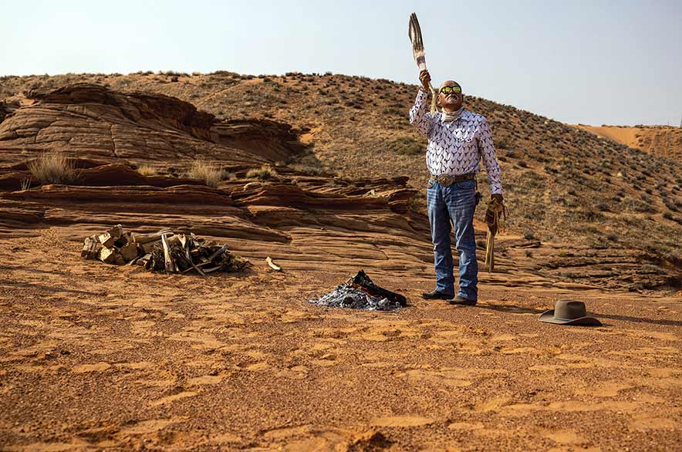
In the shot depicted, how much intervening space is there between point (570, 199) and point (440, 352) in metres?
22.3

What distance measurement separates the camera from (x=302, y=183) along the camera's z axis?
1534 cm

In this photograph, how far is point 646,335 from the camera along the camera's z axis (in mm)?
4969

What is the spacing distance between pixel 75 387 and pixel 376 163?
80.5ft

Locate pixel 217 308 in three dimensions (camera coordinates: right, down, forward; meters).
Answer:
(-1.23, 0.83, 5.98)

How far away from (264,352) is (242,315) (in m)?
1.47

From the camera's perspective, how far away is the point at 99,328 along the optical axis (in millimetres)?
4852

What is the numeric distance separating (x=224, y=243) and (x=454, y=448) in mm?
7660

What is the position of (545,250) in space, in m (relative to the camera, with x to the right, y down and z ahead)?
(5.52, 0.66, 16.11)

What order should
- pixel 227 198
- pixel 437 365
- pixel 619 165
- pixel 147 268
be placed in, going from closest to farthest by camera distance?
1. pixel 437 365
2. pixel 147 268
3. pixel 227 198
4. pixel 619 165

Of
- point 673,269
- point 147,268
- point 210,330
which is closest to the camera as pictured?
point 210,330

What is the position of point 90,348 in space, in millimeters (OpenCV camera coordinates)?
(-1770, 865, 4227)

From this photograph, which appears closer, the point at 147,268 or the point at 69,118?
the point at 147,268

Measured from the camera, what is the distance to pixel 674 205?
27.5 m

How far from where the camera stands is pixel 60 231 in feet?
31.0

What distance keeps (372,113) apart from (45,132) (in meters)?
23.4

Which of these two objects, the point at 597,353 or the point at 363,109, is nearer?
the point at 597,353

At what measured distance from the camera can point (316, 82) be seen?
43.5 meters

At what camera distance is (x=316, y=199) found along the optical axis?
13.2 m

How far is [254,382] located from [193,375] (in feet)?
1.36

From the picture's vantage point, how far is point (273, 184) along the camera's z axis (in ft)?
42.3

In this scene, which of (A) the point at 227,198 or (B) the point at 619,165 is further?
(B) the point at 619,165

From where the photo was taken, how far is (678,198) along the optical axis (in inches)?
1169
